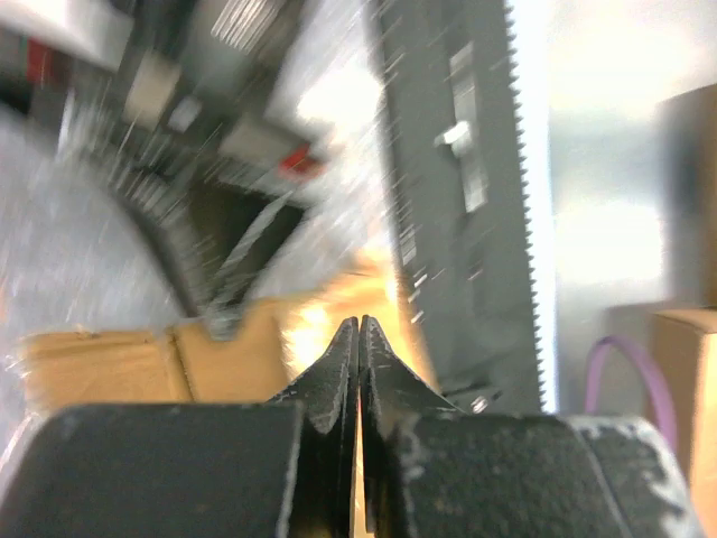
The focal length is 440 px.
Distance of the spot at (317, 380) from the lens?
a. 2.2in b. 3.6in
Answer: b. 3.6in
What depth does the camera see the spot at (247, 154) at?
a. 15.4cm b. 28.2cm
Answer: a. 15.4cm
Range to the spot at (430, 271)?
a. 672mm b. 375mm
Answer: b. 375mm
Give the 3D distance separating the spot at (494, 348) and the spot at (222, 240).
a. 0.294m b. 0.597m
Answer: a. 0.294m
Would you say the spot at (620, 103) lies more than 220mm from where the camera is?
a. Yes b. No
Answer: a. Yes
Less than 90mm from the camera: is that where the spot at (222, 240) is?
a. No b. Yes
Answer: a. No
